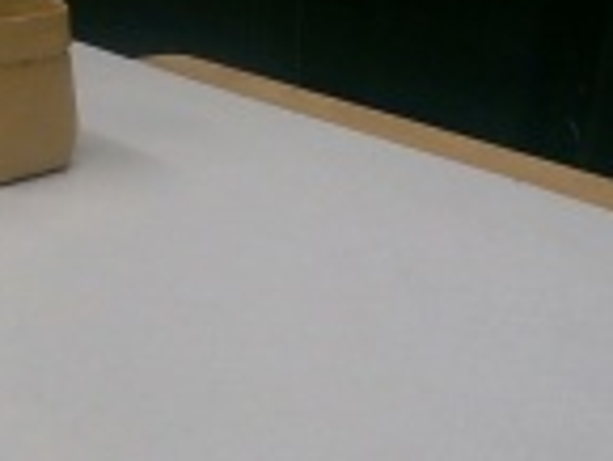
What is the distance between the camera and the point at (369, 357)? In inches, please.
Answer: ~12.0 inches
Report the depth value at the point at (243, 175). In inches, please.
Answer: ~17.9 inches
Depth estimate for the point at (276, 260), please. In inches, please.
Answer: ~14.5 inches
distance camera the point at (374, 31)
In inches, please.
Answer: ~64.1 inches
The point at (285, 293) is how far from the camera? In inches, please.
Answer: ~13.5 inches
How far is the point at (107, 391) from where the picture was taken? In inches, please.
Answer: ~10.7 inches
